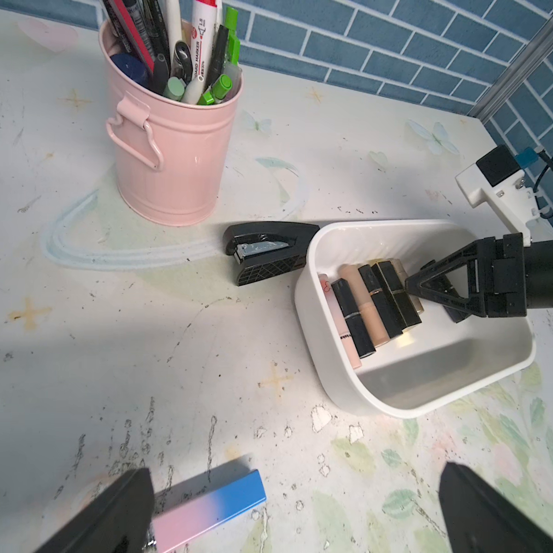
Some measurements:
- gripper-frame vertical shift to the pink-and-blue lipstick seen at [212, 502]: 11.1 cm down
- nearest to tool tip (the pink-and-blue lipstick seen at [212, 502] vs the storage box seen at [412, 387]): pink-and-blue lipstick
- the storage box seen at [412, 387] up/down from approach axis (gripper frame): 13.1 cm down
